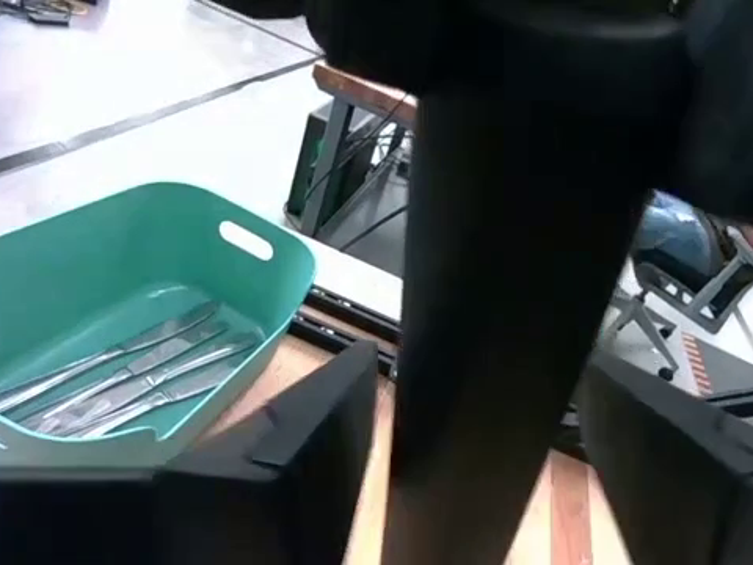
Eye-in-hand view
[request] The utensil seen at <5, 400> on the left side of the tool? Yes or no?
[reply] Yes
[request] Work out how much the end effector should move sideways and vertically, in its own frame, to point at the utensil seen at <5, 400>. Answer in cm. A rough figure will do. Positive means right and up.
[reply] [-34, -16]
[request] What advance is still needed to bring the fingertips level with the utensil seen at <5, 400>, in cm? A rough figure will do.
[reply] 24
